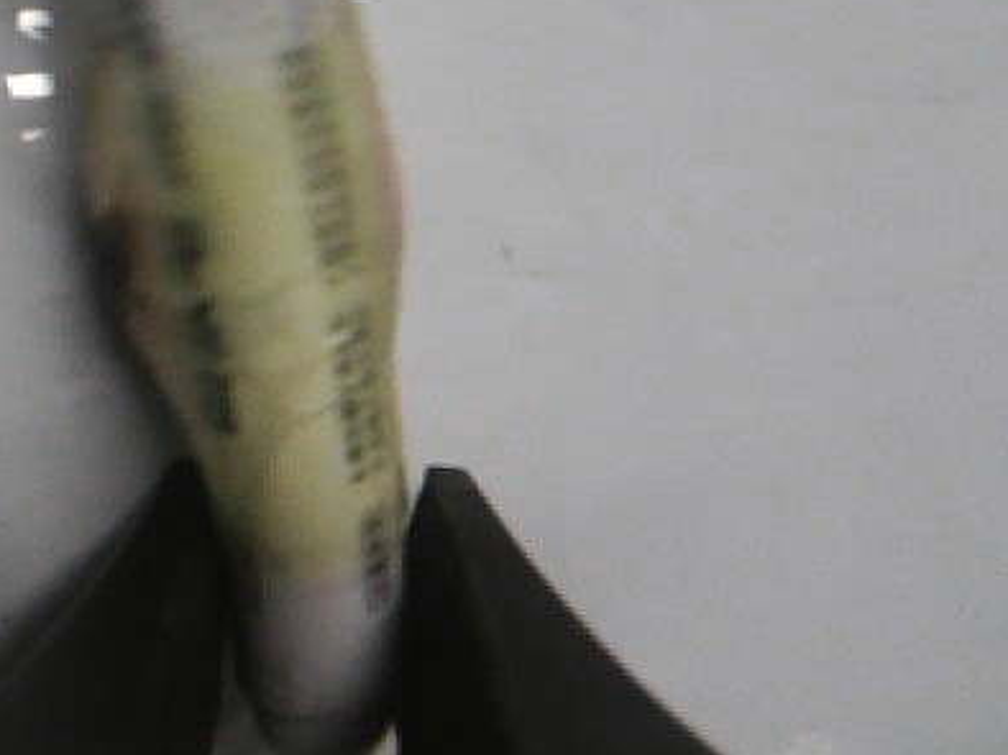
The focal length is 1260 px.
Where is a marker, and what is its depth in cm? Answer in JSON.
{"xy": [244, 193], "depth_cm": 9.2}
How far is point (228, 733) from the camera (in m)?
0.128
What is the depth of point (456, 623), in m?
0.088
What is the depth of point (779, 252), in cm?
14.0
